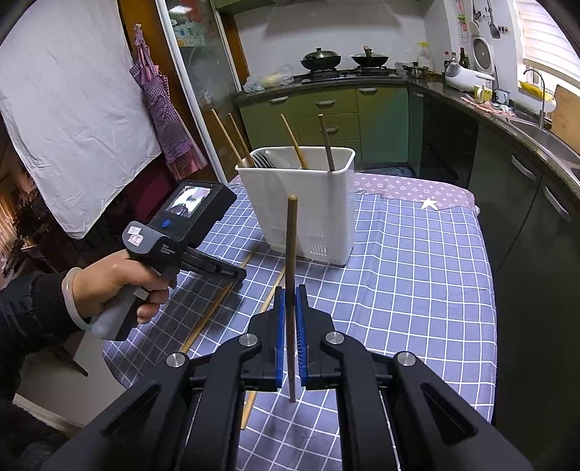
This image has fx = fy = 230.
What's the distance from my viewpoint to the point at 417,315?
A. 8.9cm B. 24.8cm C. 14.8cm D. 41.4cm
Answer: B. 24.8cm
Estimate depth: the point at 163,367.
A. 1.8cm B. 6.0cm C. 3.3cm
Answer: B. 6.0cm
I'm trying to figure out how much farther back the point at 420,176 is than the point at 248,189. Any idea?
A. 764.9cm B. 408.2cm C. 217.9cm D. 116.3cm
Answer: D. 116.3cm
